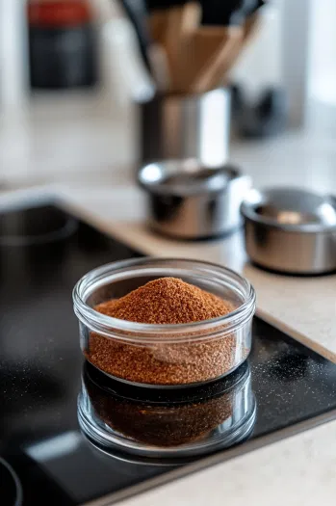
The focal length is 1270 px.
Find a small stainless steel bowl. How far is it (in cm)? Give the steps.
Location: (193, 198)
Endpoints: (142, 187), (241, 202)
Size in pixels = √((241 - 142)² + (202 - 187)²) = 100 px
Actual size ≈ 9.4 cm
Distance = focal length × actual size / size in pixels = 1270 × 9.4 / 100 = 119.4 cm
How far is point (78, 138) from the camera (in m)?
1.636
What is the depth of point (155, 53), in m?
1.326
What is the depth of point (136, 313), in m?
0.922
